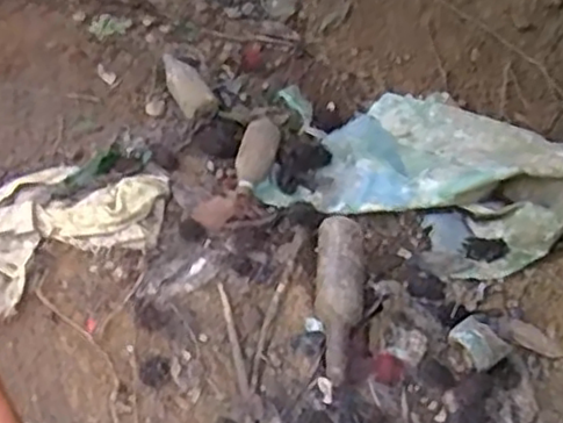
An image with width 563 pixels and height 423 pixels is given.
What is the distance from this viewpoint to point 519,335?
1.317 m

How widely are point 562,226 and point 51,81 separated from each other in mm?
1086

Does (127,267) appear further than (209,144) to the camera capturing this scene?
No

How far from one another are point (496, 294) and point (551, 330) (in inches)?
4.46

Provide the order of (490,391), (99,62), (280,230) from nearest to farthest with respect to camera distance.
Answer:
(490,391), (280,230), (99,62)

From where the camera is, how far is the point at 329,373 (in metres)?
1.273

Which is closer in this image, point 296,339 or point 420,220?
point 296,339

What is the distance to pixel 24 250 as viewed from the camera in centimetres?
140.9

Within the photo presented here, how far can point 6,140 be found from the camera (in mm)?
1556

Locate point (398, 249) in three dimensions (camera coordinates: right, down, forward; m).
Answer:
(0.221, 0.071, 1.467)

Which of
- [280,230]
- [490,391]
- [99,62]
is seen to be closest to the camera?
[490,391]

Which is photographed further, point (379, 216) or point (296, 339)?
point (379, 216)

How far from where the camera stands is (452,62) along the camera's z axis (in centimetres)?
176.8

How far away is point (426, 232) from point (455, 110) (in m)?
0.294

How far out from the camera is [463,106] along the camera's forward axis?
5.308ft

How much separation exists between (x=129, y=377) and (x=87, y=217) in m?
0.313

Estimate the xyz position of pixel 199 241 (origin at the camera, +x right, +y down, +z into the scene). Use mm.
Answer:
(-150, 54, 1426)

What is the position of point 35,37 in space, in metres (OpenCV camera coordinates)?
(-0.543, -0.383, 1.740)

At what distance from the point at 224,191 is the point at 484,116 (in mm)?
552

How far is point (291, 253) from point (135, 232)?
0.284 metres

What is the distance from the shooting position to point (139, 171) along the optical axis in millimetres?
1481

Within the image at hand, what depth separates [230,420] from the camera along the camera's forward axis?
1226 mm

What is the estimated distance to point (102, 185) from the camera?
1456 mm
